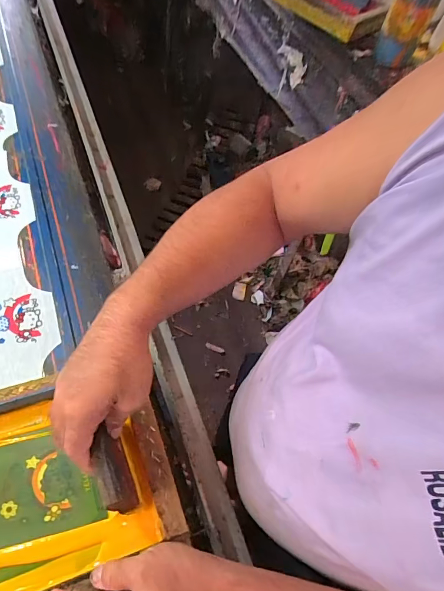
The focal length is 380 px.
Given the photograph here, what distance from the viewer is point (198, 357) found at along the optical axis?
60.26 inches

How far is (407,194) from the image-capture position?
285mm

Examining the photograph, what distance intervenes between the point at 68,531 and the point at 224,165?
195.6cm

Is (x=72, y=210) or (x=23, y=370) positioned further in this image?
(x=72, y=210)

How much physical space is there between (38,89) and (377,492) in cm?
96.2

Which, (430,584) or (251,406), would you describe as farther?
(251,406)

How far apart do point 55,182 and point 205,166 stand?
1.46 metres

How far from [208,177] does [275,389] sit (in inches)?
72.05

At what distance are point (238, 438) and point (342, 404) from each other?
202mm

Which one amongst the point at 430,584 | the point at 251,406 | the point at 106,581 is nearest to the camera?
the point at 430,584

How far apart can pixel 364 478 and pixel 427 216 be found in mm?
205

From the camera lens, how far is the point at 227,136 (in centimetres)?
219.0

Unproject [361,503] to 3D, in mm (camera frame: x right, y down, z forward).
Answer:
(111, 168, 304)

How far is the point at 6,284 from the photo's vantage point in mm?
547

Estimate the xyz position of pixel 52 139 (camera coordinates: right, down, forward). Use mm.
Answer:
(-337, -305, 758)

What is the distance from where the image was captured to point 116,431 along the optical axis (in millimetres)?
377

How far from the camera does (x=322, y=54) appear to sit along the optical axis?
1.03 meters

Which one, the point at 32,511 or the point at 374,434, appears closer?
the point at 374,434

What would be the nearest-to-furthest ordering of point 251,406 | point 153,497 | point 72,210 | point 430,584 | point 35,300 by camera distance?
point 430,584, point 153,497, point 251,406, point 35,300, point 72,210

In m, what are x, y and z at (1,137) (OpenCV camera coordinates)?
(-0.422, -0.299, 0.726)

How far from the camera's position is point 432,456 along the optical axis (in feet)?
0.85

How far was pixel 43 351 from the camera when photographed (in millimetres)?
505

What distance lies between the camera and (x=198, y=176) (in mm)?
2067
